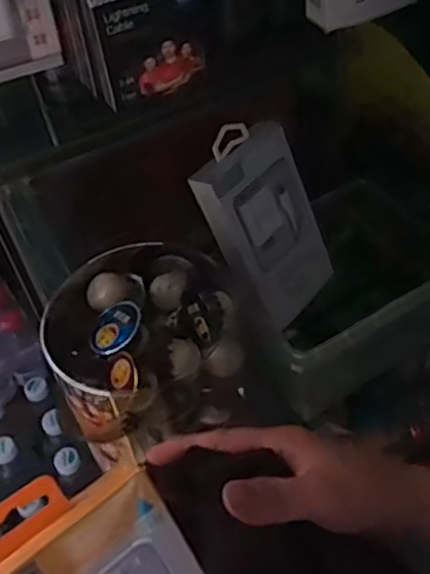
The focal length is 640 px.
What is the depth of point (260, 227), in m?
0.559
